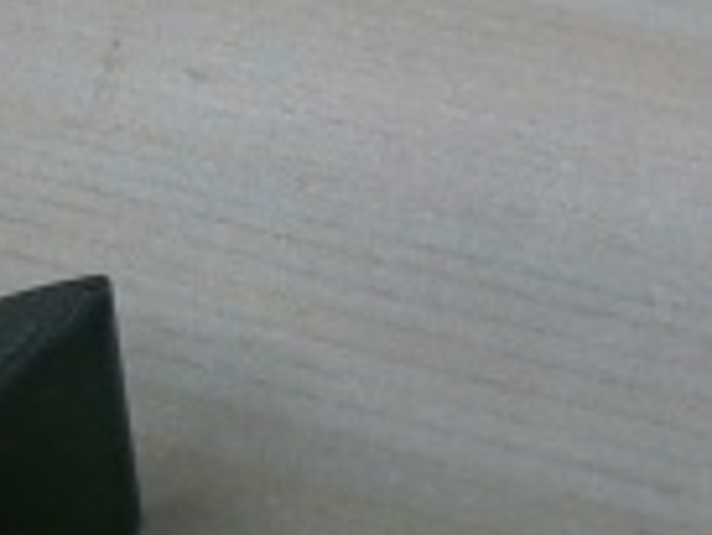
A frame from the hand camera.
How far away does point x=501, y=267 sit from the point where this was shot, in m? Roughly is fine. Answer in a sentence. Point x=501, y=267 has a depth from the camera of 0.11 m.
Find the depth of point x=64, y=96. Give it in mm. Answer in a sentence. Point x=64, y=96 has a depth from the camera of 126 mm.
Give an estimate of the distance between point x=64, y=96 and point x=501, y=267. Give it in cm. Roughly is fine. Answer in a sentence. The direct distance between point x=64, y=96 and point x=501, y=267 works out to 5 cm.
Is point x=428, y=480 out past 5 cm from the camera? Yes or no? Yes
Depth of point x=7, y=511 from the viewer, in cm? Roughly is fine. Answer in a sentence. Looking through the camera, point x=7, y=511 is about 7 cm away.
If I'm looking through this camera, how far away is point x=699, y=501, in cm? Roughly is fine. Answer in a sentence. In this image, the depth of point x=699, y=501 is roughly 10 cm.
